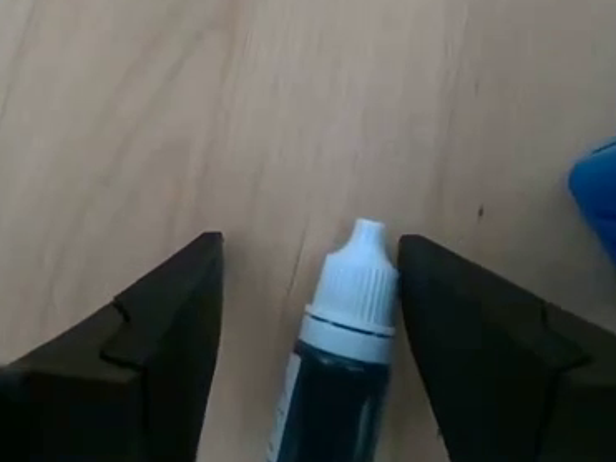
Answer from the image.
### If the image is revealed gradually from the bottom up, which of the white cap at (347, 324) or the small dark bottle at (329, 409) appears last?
the white cap

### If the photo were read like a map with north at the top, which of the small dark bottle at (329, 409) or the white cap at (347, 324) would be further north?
the white cap

